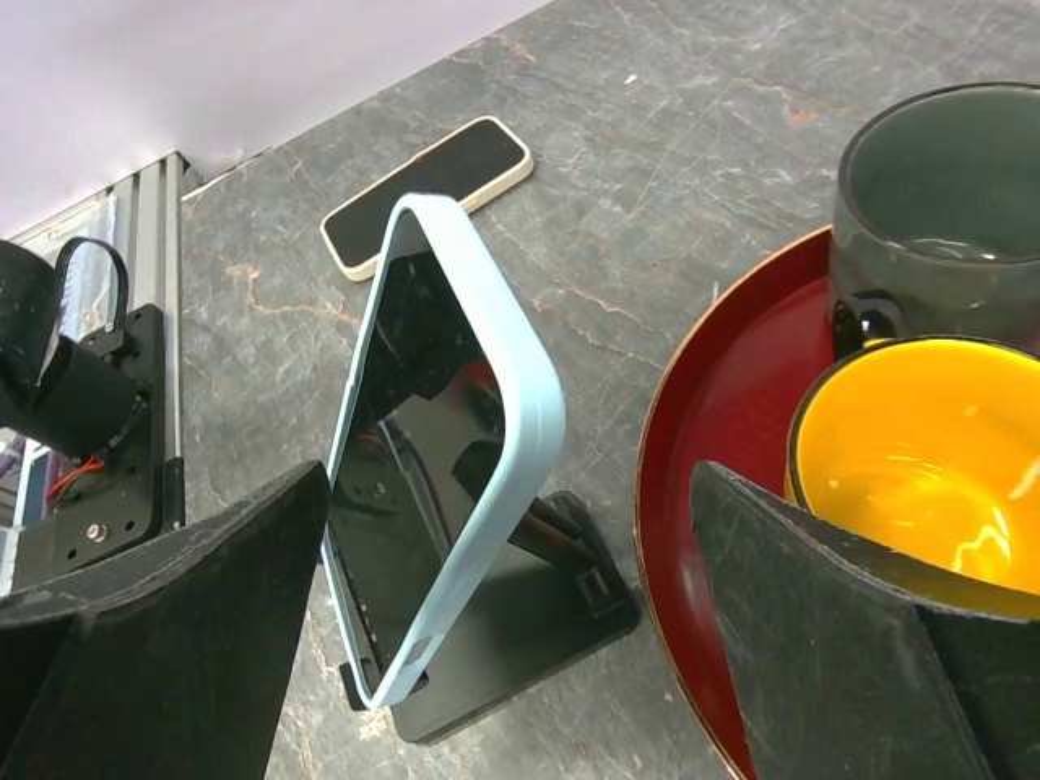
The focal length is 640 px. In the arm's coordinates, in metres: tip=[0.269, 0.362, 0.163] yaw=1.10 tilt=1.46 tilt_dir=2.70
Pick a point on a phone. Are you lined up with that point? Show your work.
Phone: pixel (449, 429)
Spot straight below the gripper: (508, 480)
Gap right in the image ~ -0.006 m
Gap up in the image ~ 0.001 m
Image right, in the arm's axes = (cos(yaw), sin(yaw)) = (cos(1.10), sin(1.10)) = (0.454, 0.891)
Image up, in the arm's axes = (-sin(yaw), cos(yaw)) = (-0.891, 0.454)
Move = gap right * image right + gap up * image up = -0.006 * (0.454, 0.891) + 0.001 * (-0.891, 0.454) = (-0.004, -0.005) m
New position = tip + move = (0.269, 0.362) + (-0.004, -0.005) = (0.265, 0.357) m
Distance to move = sqrt((-0.004)**2 + (-0.005)**2) = 0.006 m
Lined up (within 0.02 m)? 0.006 < 0.02, so yes
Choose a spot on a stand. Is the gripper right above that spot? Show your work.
Stand: pixel (554, 602)
Spot straight below the gripper: (508, 480)
Gap right in the image ~ -0.022 m (as if seen from straight overhead; perspective puts the point's pixel right of the landing spot)
Gap up in the image ~ 0.011 m (as if seen from straight overhead; perspective puts the point's pixel below the landing spot)
Image right, in the arm's axes = (cos(yaw), sin(yaw)) = (cos(1.10), sin(1.10)) = (0.454, 0.891)
Image up, in the arm's axes = (-sin(yaw), cos(yaw)) = (-0.891, 0.454)
Move = gap right * image right + gap up * image up = -0.022 * (0.454, 0.891) + 0.011 * (-0.891, 0.454) = (-0.020, -0.015) m
New position = tip + move = (0.269, 0.362) + (-0.020, -0.015) = (0.249, 0.347) m
Distance to move = sqrt((-0.020)**2 + (-0.015)**2) = 0.025 m
Lined up (within 0.02 m)? 0.025 >= 0.02, so no
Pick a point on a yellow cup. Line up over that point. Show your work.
Yellow cup: pixel (915, 439)
Spot straight below the gripper: (508, 480)
Gap right in the image ~ 0.123 m
Gap up in the image ~ 0.046 m
Image right, in the arm's axes = (cos(yaw), sin(yaw)) = (cos(1.10), sin(1.10)) = (0.454, 0.891)
Image up, in the arm's axes = (-sin(yaw), cos(yaw)) = (-0.891, 0.454)
Move = gap right * image right + gap up * image up = 0.123 * (0.454, 0.891) + 0.046 * (-0.891, 0.454) = (0.015, 0.130) m
New position = tip + move = (0.269, 0.362) + (0.015, 0.130) = (0.284, 0.492) m
Distance to move = sqrt(0.015**2 + 0.130**2) = 0.131 m
Lined up to begin with (within 0.02 m)? 0.131 >= 0.02, so no
